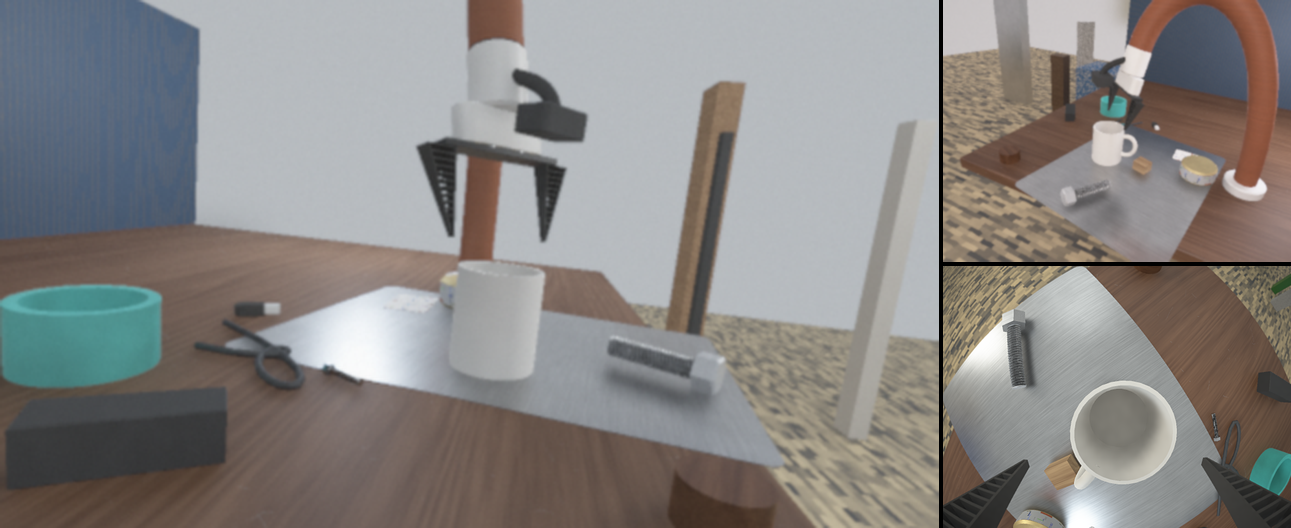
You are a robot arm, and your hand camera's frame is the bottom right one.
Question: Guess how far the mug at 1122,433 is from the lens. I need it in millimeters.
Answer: 193 mm

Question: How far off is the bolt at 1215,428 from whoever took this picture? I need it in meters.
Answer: 0.196 m

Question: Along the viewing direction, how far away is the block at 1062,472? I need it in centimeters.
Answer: 17.3 cm

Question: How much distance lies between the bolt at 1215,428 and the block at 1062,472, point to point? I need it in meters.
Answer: 0.204 m

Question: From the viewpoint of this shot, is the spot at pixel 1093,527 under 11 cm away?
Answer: No

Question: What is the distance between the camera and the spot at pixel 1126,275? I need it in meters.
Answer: 0.194 m

